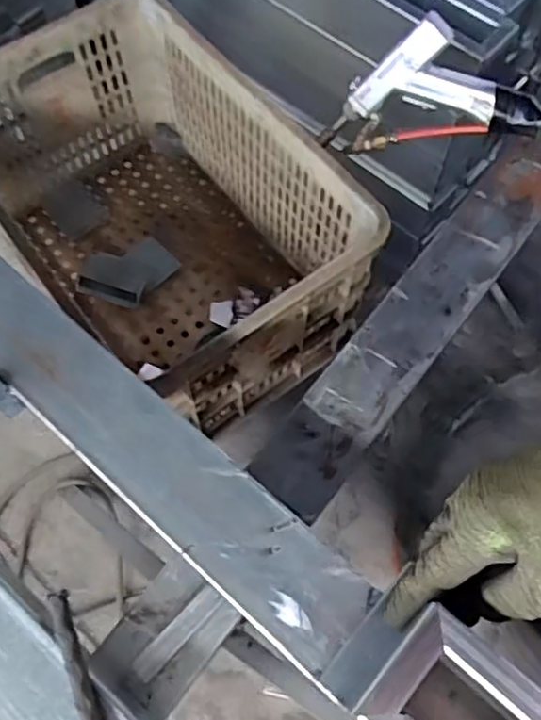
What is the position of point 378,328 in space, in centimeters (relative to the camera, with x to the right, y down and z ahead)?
(11.1, -3.2, 67.3)

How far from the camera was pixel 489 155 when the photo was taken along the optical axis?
1.216m

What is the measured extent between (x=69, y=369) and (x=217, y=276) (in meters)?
0.500

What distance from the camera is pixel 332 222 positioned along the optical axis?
824 millimetres

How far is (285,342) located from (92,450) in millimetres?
349

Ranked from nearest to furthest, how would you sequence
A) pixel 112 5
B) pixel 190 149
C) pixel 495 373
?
pixel 112 5 < pixel 190 149 < pixel 495 373

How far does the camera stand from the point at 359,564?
1214mm

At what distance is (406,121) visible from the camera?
0.817 metres

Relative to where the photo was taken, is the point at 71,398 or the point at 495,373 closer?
the point at 71,398

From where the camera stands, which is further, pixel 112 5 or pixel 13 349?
pixel 112 5

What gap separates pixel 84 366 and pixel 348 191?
15.14 inches

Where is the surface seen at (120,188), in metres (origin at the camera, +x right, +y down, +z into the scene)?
(-0.245, -0.280, 1.062)

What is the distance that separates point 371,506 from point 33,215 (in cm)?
77.9

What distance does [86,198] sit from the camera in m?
1.049

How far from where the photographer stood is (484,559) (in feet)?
1.219

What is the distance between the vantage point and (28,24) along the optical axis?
1.261 meters

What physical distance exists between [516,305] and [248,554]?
1.128 meters

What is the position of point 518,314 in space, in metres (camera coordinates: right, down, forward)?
(0.535, -0.098, 1.416)

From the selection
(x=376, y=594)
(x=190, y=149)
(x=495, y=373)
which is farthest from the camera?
(x=495, y=373)

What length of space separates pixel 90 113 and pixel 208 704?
964 mm

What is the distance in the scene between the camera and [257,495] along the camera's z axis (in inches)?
19.79

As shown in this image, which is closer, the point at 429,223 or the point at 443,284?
the point at 443,284

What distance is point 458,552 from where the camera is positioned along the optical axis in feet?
1.241
